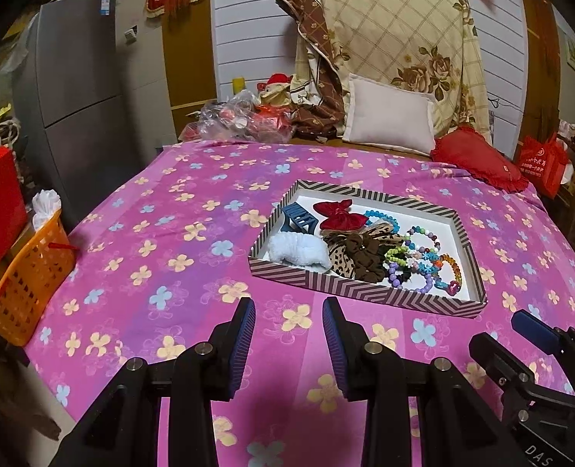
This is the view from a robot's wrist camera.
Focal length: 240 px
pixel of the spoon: no spoon visible
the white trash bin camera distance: not in frame
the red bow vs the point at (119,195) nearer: the red bow
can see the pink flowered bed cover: true
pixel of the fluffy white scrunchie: (299,250)
